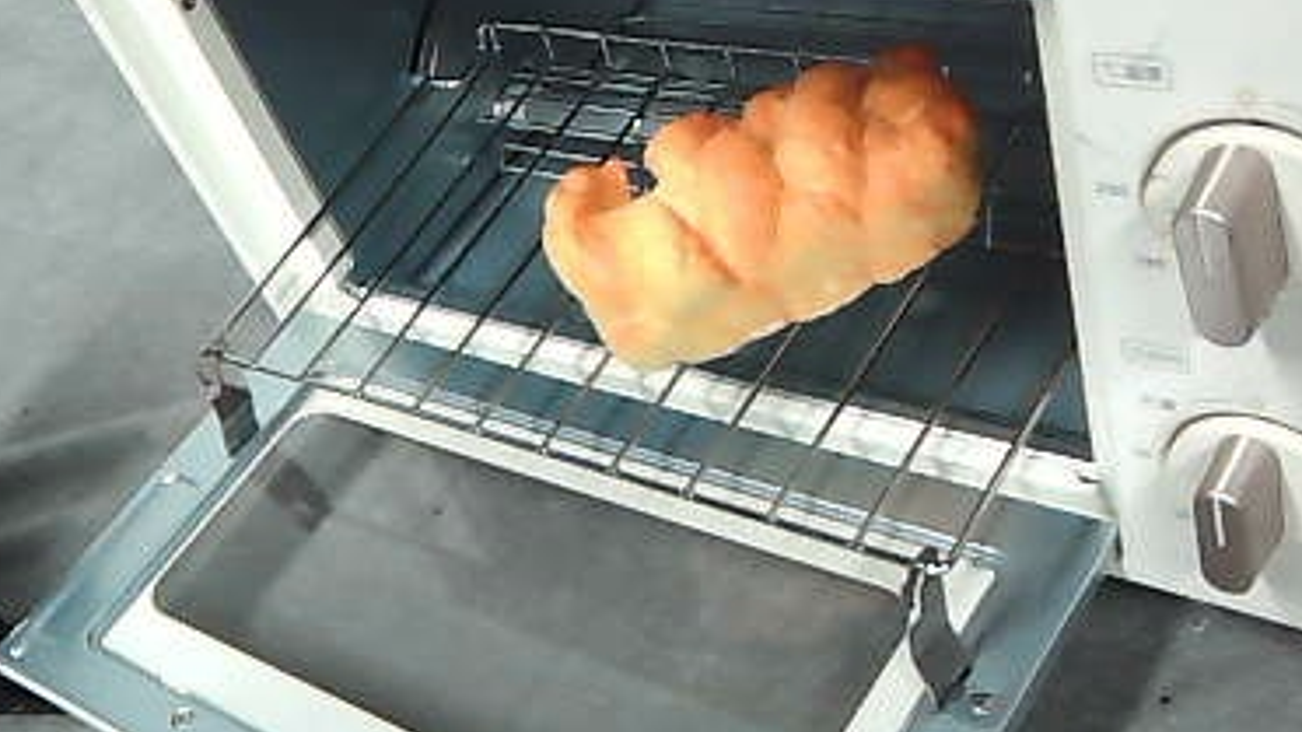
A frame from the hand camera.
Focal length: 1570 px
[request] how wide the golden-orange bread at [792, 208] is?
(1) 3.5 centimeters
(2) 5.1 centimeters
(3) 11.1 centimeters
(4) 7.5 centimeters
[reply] (2) 5.1 centimeters
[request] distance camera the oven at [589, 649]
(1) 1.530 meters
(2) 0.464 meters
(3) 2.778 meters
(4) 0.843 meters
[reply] (2) 0.464 meters
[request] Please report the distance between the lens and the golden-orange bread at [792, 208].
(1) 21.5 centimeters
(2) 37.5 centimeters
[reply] (2) 37.5 centimeters
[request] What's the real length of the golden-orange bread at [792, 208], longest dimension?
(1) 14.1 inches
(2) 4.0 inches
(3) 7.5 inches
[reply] (2) 4.0 inches
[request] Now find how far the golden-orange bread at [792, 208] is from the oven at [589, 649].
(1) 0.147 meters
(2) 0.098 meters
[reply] (1) 0.147 meters
